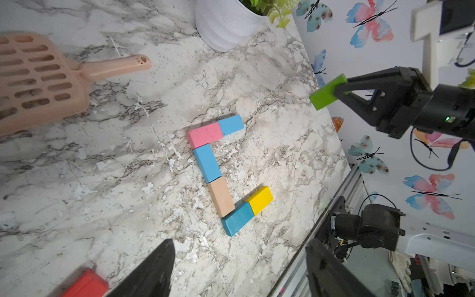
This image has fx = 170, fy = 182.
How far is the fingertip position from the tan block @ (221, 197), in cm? About 19.6 cm.
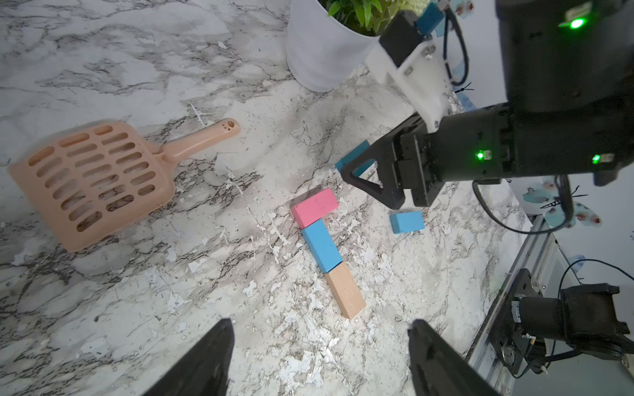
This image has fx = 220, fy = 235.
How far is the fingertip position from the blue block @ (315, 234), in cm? About 18.4 cm.
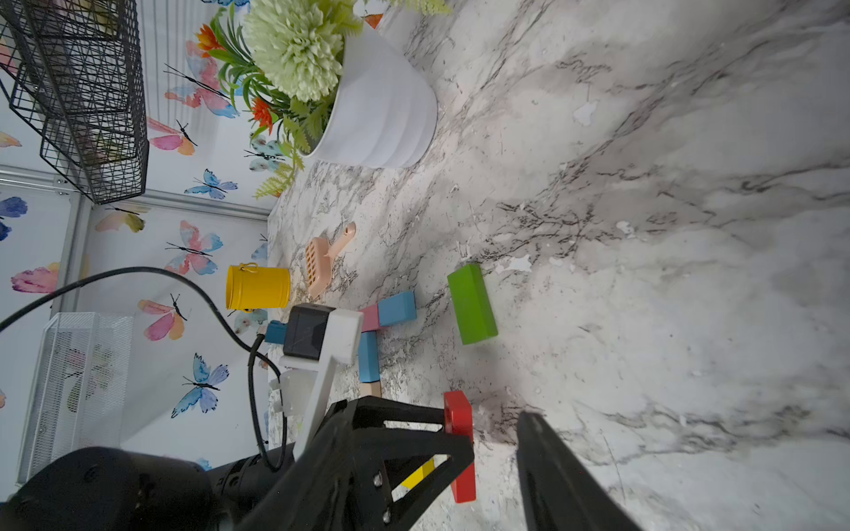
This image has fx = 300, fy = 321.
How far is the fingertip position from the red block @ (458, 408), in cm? About 10.7 cm.
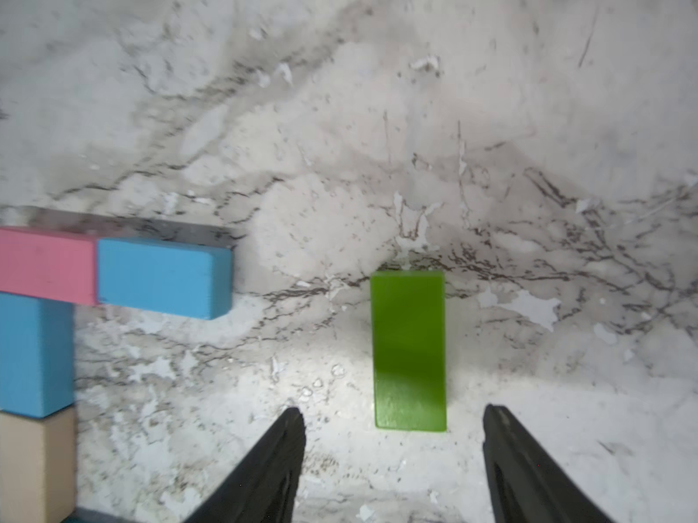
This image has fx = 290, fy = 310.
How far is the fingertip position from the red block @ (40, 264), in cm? About 17.2 cm.
